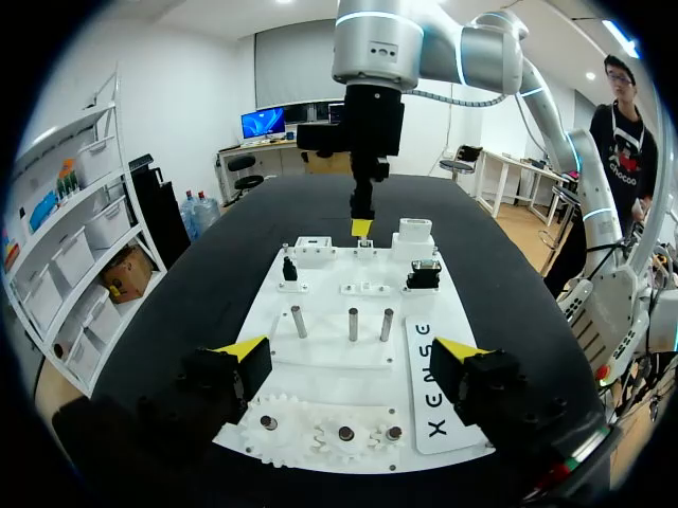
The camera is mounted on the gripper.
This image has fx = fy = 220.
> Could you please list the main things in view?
Robot arm, gripper fingers, white board, gears, metal pegs, shelves, monitor, stools, a person.
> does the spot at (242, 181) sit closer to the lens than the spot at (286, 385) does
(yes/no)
No.
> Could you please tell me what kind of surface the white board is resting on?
It is resting on a large black table in a room with white walls.
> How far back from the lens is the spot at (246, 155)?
238 cm.
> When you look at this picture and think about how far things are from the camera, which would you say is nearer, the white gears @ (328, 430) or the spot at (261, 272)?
The white gears @ (328, 430).
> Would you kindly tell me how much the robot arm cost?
Sorry, the photo can't show that.
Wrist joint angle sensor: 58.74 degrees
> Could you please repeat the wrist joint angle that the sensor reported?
The sensor reported a wrist joint angle of 58.74 degrees.
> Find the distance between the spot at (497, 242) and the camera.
37 cm.
